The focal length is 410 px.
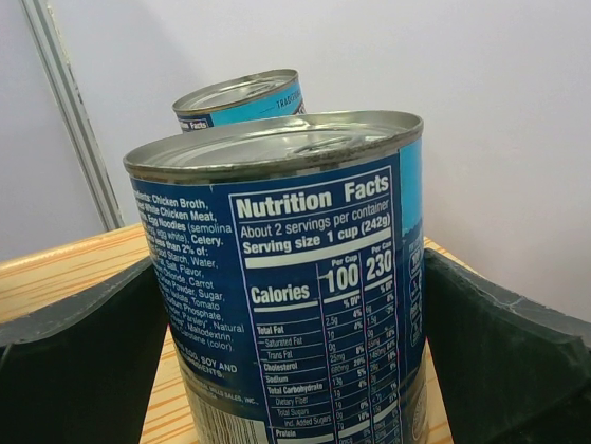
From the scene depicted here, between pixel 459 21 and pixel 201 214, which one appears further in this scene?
pixel 459 21

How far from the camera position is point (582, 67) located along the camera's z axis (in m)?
0.288

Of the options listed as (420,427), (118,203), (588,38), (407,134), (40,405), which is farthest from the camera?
(118,203)

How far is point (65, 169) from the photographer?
30.70 inches

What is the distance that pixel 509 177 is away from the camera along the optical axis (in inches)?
13.70

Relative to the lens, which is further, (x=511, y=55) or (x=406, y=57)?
(x=406, y=57)

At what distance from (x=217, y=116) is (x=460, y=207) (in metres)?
0.252

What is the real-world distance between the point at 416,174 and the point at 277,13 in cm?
38.0

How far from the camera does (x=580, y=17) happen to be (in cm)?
27.7

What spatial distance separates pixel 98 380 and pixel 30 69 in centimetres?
80.7

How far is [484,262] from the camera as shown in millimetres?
394

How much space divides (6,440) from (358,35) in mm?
388

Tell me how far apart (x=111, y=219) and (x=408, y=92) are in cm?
68.6

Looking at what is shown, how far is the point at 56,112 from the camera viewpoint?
75.5 cm

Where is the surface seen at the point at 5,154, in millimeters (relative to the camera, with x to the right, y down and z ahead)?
(-496, -115, 702)

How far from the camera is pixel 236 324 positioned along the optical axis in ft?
0.316

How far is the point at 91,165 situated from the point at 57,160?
58 mm

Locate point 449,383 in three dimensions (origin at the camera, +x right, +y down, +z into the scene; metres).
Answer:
(0.043, 0.045, 0.115)

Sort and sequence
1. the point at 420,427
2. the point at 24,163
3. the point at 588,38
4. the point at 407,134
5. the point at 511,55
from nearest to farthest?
the point at 407,134
the point at 420,427
the point at 588,38
the point at 511,55
the point at 24,163

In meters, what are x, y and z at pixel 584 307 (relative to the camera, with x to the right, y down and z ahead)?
(0.251, 0.074, 0.355)

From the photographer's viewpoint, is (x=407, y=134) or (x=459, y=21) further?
(x=459, y=21)

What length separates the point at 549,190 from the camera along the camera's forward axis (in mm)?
333

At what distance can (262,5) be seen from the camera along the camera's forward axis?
427 millimetres
